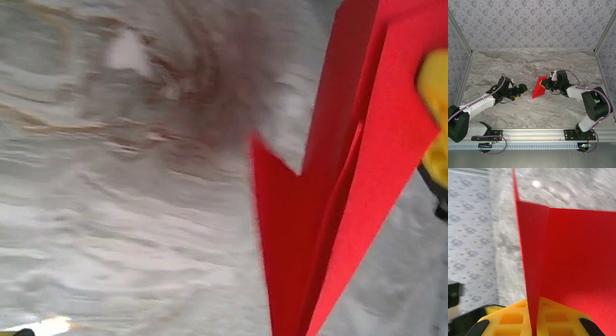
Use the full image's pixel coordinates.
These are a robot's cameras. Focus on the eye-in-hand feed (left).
(1) What's the extra depth of pixel (207,116) beyond pixel (311,168)? No need to be exact. Tell me briefly.
Solution: Pixel (207,116) is farther from the camera than pixel (311,168) by 2 in.
(2) What's the extra depth of pixel (296,127) beyond pixel (192,81)? No need to be exact. Tell me briefly.
Solution: Pixel (296,127) is farther from the camera than pixel (192,81) by 3 in.
(3) What's the extra depth of pixel (84,253) beyond pixel (354,224)? No need to be exact. Tell me briefly.
Solution: Pixel (84,253) is farther from the camera than pixel (354,224) by 1 in.
